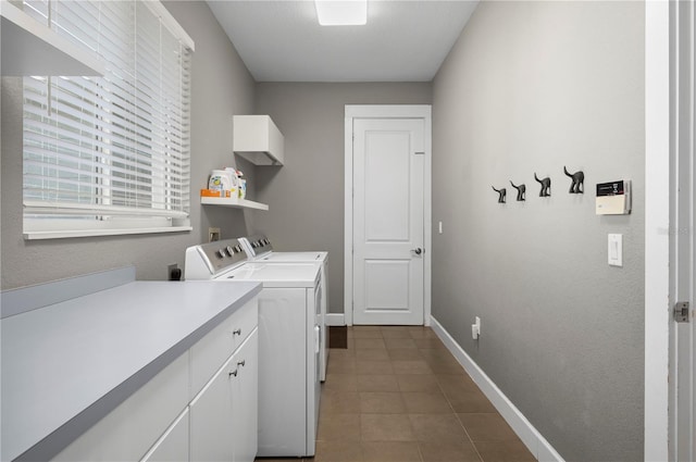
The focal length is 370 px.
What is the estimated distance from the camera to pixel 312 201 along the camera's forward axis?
4121 millimetres

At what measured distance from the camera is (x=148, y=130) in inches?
73.9

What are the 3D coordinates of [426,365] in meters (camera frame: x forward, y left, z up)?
(2.98, -0.63, -1.08)

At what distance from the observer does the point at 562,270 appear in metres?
1.59

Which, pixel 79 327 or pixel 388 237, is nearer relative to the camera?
pixel 79 327

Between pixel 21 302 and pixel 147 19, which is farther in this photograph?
pixel 147 19

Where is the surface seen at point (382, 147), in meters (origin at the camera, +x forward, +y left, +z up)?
(4.12, -0.38, 0.93)

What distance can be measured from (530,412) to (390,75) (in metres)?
3.29

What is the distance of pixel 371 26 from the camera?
2.94 metres

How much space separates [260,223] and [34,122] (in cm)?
293

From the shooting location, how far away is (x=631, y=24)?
1.20 meters

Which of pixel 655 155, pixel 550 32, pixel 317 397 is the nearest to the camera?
pixel 655 155

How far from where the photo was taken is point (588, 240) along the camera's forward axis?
142 cm

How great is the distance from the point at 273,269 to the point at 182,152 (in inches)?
34.8

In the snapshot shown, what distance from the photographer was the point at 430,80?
161 inches

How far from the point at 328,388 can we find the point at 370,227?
1970 millimetres

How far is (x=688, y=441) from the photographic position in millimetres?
1062

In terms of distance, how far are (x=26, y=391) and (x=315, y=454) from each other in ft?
5.16

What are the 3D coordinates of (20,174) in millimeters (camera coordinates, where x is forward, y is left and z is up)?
(1100, 967, 167)

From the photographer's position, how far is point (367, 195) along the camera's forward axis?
4.13 metres

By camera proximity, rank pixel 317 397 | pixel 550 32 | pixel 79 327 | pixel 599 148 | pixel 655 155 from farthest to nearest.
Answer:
pixel 317 397 → pixel 550 32 → pixel 599 148 → pixel 655 155 → pixel 79 327

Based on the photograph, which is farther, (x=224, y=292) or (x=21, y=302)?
(x=224, y=292)

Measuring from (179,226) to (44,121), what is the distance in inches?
42.3
